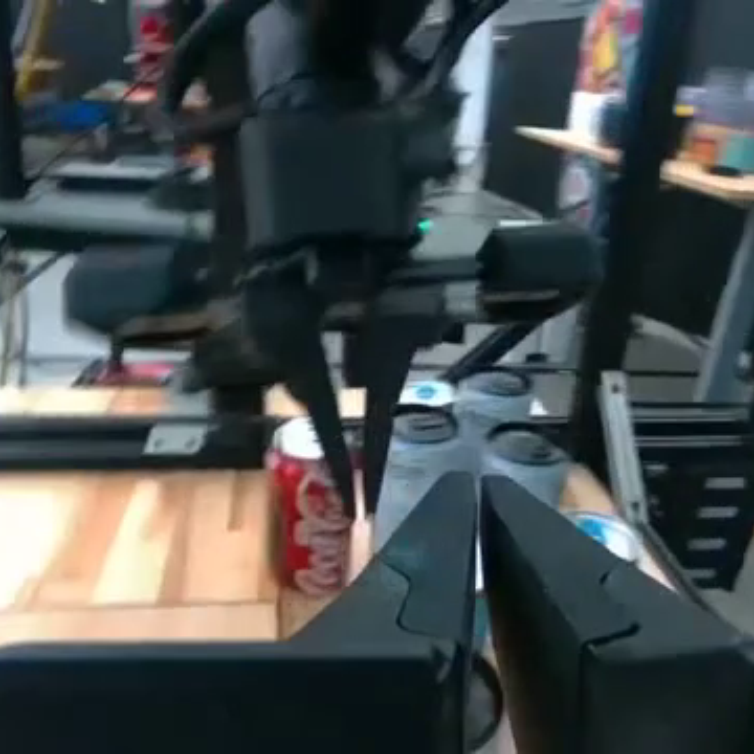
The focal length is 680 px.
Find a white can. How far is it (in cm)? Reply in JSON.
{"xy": [522, 457], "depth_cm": 42.2}
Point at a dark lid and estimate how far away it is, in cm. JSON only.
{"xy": [424, 422], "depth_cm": 45.6}
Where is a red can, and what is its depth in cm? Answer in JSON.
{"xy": [313, 545], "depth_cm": 48.7}
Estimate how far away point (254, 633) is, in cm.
41.7
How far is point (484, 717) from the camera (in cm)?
24.7
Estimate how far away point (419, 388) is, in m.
0.514
